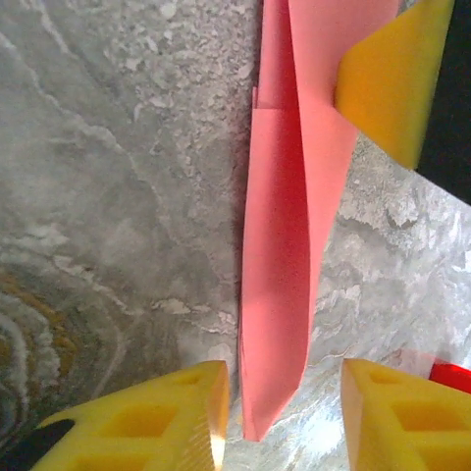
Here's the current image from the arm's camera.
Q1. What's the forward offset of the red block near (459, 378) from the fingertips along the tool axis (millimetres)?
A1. ~140 millimetres

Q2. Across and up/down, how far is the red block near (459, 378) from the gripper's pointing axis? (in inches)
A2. 5.1 inches to the right, 5.6 inches down

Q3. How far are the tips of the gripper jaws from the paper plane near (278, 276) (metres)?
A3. ~0.029 metres

